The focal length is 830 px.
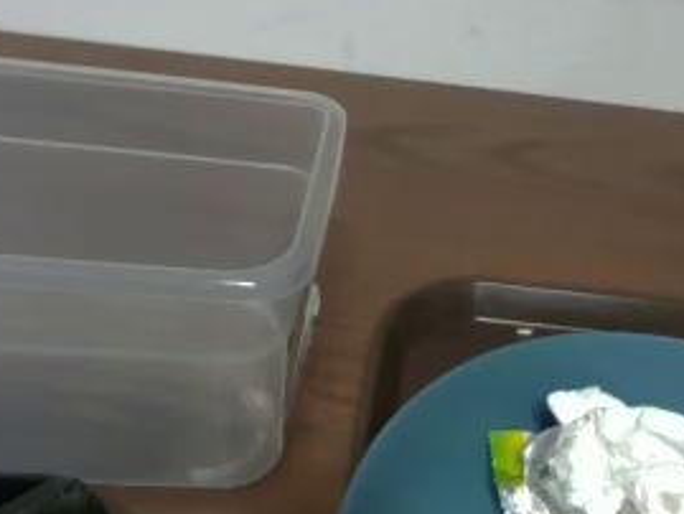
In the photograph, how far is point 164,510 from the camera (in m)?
0.29

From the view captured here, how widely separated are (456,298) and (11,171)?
7.73 inches

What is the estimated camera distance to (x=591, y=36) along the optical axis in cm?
57.3

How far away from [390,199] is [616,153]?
0.559 feet

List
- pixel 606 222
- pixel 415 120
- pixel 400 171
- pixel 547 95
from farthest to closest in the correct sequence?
pixel 547 95, pixel 415 120, pixel 400 171, pixel 606 222

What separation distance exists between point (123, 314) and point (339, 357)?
0.13 m

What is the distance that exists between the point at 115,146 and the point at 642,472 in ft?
0.80

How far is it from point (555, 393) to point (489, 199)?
19.4cm

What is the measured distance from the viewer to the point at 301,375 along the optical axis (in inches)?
13.62

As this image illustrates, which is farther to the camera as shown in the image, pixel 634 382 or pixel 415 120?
pixel 415 120

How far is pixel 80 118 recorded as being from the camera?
1.158 ft

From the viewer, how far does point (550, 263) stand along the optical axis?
421mm

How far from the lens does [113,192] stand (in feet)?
1.22

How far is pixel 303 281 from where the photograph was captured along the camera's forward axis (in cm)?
24.8

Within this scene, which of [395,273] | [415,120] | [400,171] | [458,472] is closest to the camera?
[458,472]

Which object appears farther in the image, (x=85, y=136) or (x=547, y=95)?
(x=547, y=95)

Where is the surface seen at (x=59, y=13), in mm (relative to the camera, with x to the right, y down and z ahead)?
(-196, -173, 624)

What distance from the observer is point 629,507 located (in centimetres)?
24.0

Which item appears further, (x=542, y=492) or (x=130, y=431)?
(x=130, y=431)

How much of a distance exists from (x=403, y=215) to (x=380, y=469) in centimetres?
22.1

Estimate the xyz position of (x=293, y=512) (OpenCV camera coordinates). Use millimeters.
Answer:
(-15, 87, 293)

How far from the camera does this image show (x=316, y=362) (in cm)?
35.5

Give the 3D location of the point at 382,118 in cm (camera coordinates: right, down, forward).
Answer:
(2.8, -9.2, 55.3)
